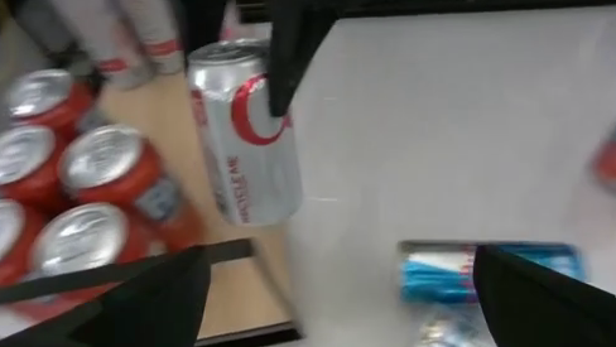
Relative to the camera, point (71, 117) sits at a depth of 324 mm.
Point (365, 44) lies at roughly 565 mm from the camera.
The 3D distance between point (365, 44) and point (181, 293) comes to 530 mm.
